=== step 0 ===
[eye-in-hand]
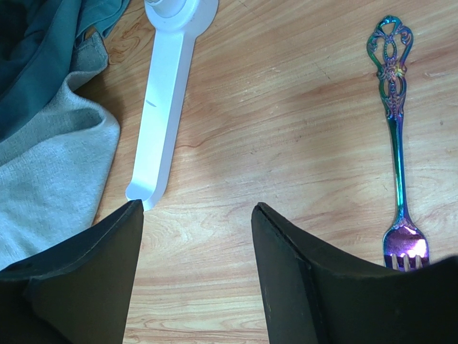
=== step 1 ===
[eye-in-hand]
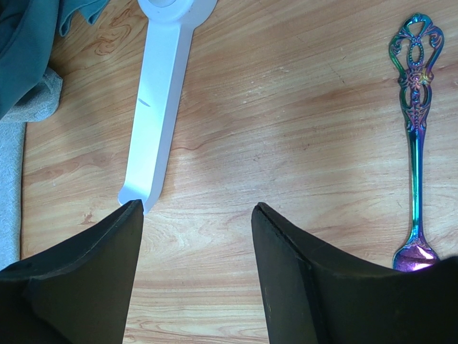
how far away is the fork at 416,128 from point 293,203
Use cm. approx 9.1 cm
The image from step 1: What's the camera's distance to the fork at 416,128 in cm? The depth is 19.7 cm.
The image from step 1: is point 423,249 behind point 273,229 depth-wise yes
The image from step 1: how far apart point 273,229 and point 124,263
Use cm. Somewhere around 5.6 cm.
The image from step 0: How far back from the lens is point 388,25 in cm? It's roughly 21.1 cm from the lens.
